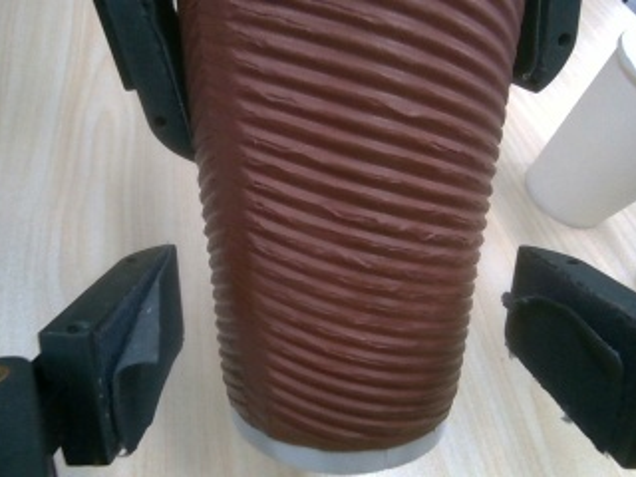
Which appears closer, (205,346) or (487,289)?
(205,346)

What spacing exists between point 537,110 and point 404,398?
304 millimetres

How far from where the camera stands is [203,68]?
0.265 feet

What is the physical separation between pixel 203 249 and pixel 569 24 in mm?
156

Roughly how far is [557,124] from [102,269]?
1.042 feet

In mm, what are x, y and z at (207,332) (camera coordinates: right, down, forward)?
(-45, 39, 176)

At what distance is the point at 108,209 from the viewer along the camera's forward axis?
197 mm

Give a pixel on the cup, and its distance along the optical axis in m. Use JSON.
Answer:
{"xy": [340, 217], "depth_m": 0.078}

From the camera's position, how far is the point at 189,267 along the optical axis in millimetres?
190

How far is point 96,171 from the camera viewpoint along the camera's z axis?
20.7cm

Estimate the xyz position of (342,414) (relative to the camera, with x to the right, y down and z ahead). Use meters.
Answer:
(0.005, 0.037, 0.090)

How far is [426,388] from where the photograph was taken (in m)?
0.09

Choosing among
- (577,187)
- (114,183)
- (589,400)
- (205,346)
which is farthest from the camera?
(577,187)

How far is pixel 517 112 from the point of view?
0.32 m

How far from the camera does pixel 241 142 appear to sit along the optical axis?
7.9cm

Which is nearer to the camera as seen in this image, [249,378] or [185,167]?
[249,378]

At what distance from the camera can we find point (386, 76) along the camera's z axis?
72 millimetres

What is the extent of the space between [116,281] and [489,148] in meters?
0.07
